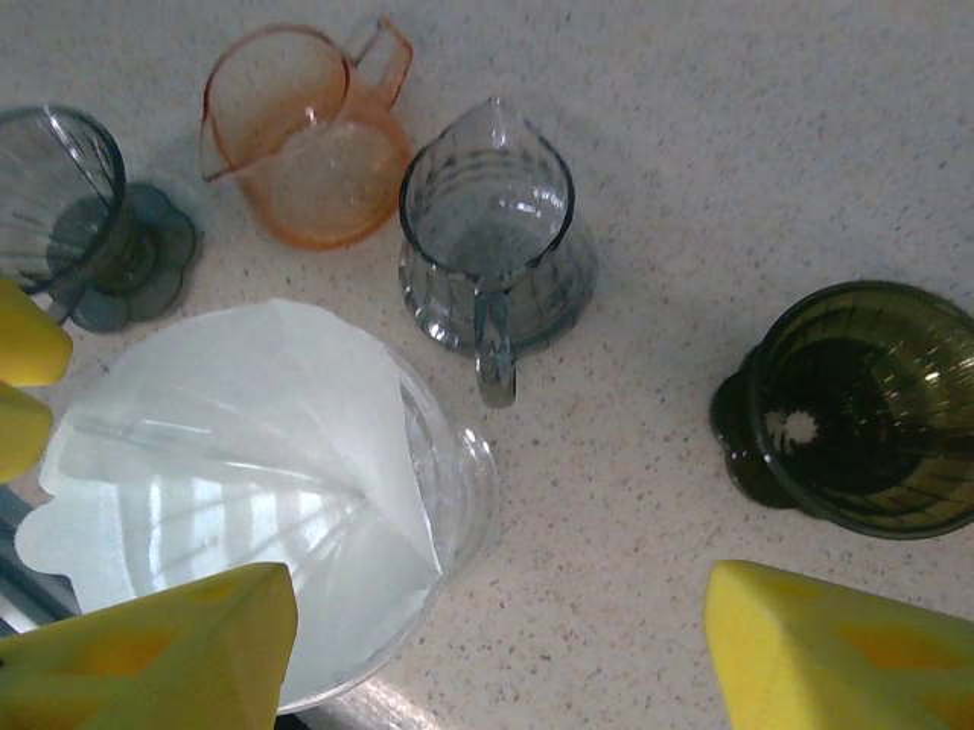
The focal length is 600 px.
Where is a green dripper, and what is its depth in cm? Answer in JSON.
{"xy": [869, 403], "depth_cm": 28.9}
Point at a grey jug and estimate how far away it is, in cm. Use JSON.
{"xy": [487, 250], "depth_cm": 35.4}
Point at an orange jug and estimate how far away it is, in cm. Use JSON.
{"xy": [314, 145], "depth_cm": 37.8}
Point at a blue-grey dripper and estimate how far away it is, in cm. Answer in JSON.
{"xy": [69, 198], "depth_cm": 34.3}
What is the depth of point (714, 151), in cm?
35.6
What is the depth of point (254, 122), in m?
0.363
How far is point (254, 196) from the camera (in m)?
0.370
